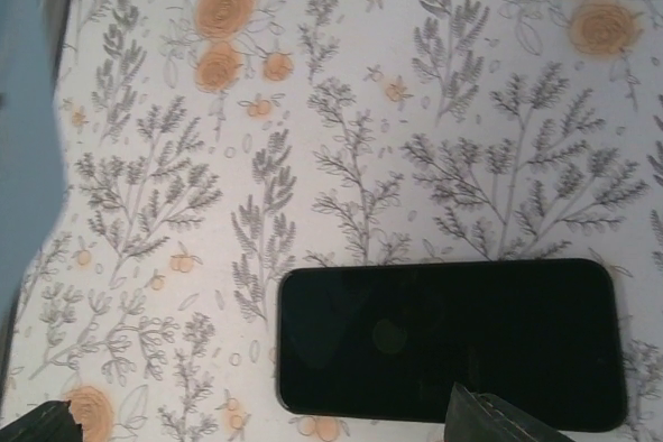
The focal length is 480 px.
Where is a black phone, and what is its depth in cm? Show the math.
Position in the image: (394, 332)
Endpoints: (278, 345), (619, 345)
Apparent span = 619 − 278 = 341 px
True span ≈ 14.6 cm
Depth = focal length × true span ÷ apparent span = 480 × 14.6 ÷ 341 = 20.6 cm
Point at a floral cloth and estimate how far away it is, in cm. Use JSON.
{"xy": [311, 125], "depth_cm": 26.5}
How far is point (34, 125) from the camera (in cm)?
11.7
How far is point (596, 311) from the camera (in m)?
0.20
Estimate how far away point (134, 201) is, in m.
0.29
